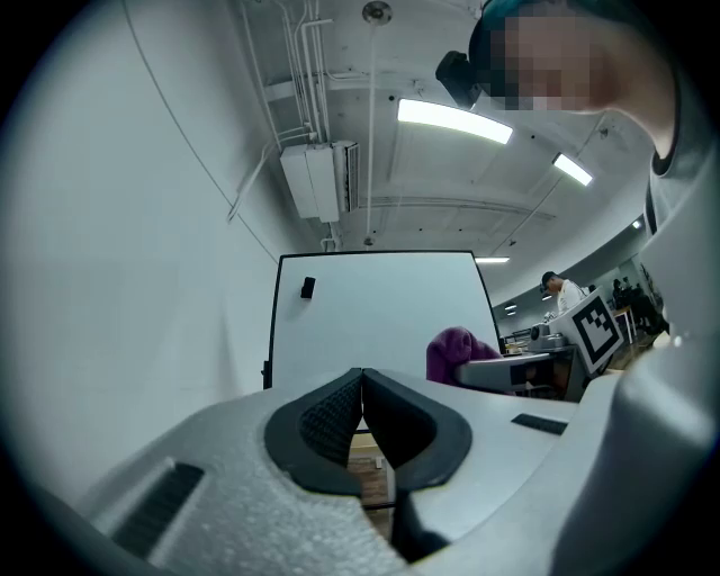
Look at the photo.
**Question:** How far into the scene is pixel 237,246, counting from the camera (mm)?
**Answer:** Estimated at 1107 millimetres.

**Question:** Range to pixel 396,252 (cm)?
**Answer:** I'd say 96.3 centimetres.

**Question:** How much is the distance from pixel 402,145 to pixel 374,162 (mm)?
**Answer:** Around 439 millimetres.

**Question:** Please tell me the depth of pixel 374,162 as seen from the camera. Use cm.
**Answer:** Roughly 202.7 centimetres from the viewpoint.

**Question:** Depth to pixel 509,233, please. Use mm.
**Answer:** Looks like 3405 millimetres.

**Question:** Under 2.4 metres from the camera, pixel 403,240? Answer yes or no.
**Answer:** no

